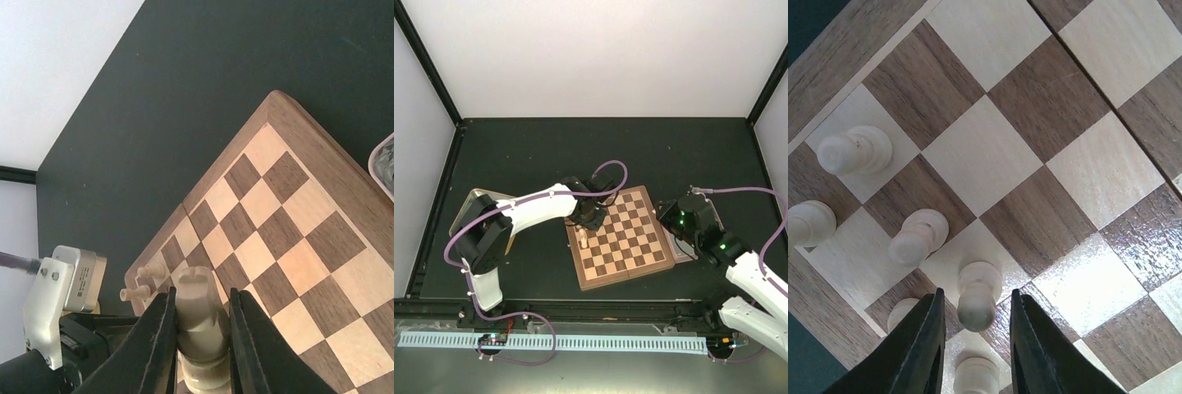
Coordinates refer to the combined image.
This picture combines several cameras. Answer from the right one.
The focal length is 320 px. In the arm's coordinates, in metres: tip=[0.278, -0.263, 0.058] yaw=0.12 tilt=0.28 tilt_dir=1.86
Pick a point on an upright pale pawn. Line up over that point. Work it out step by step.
Upright pale pawn: pixel (976, 302)
Spot straight below the gripper: (978, 310)
Error right in the picture ≈ -0.001 m
Error up in the picture ≈ 0.004 m
Picture right, in the arm's axes = (cos(yaw), sin(yaw)) = (cos(0.12), sin(0.12)) = (0.993, 0.120)
Picture up, in the arm's axes = (-sin(yaw), cos(yaw)) = (-0.120, 0.993)
Move = error right · picture right + error up · picture up = -0.001 · (0.993, 0.120) + 0.004 · (-0.120, 0.993) = (-0.001, 0.004) m
Target = tip + move = (0.278, -0.263) + (-0.001, 0.004) = (0.277, -0.259) m
Distance to move = √((-0.001)² + 0.004²) = 0.004 m
Already lined up (within 0.02 m)? 0.004 < 0.02, so yes
